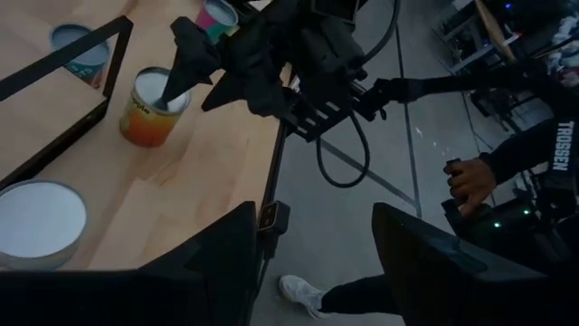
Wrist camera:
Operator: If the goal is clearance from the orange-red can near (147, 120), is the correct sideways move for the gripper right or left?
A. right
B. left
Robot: A.
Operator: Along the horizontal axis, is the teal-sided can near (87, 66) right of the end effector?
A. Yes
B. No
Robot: B.
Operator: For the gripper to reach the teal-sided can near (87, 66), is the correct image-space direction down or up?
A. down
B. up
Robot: B.
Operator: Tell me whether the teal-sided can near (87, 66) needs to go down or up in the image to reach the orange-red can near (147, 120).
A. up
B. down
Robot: B.
